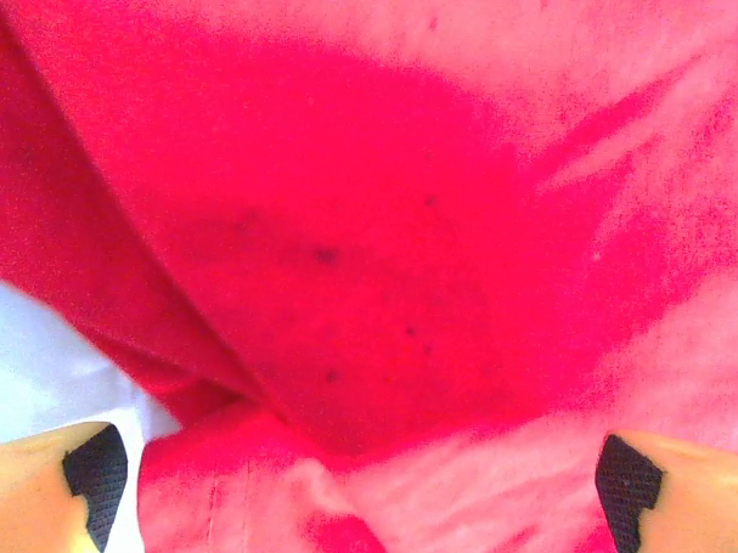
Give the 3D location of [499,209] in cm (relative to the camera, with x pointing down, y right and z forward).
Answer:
(-1.7, 3.3, 12.4)

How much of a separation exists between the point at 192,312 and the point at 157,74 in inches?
1.87

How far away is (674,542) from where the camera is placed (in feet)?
0.245

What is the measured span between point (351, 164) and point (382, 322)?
0.038 m

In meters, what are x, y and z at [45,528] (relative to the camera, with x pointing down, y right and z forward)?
(0.039, -0.050, 0.072)

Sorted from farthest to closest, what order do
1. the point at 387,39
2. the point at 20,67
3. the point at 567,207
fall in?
the point at 567,207, the point at 387,39, the point at 20,67

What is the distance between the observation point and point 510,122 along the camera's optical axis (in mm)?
119

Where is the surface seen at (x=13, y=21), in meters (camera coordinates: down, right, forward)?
(-0.043, -0.060, 0.078)

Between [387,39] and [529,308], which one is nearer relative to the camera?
[387,39]

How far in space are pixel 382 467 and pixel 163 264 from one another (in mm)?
77

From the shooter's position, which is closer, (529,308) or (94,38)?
(94,38)

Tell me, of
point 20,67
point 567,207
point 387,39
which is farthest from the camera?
point 567,207

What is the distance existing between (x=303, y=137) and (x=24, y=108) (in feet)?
0.167

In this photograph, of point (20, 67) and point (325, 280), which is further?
point (325, 280)

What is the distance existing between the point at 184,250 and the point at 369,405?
0.192ft

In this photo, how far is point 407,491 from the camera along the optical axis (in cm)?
13.5

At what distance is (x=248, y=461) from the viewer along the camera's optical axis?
0.110m

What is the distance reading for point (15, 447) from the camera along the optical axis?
0.077 metres

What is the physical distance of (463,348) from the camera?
127 mm

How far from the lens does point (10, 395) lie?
9.5 centimetres

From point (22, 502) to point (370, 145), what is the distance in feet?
0.294

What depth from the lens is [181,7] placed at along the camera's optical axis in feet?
0.279

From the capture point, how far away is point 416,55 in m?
0.106
